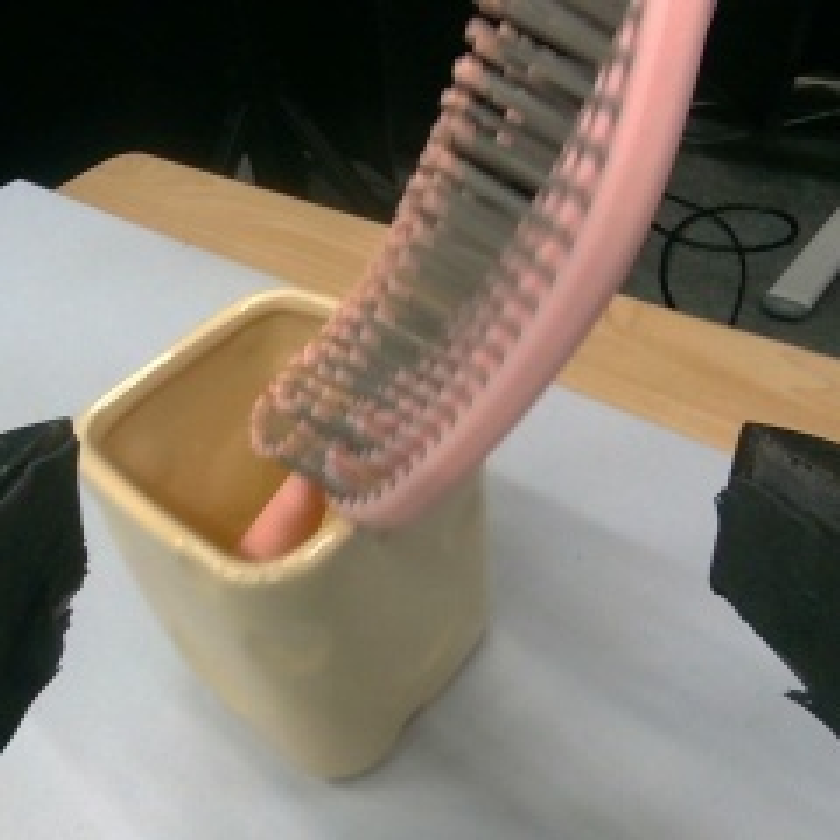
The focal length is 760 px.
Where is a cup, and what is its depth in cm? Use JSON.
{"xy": [299, 579], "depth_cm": 14.9}
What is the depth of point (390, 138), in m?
1.416
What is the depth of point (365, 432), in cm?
13.4
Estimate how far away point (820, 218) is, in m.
1.416
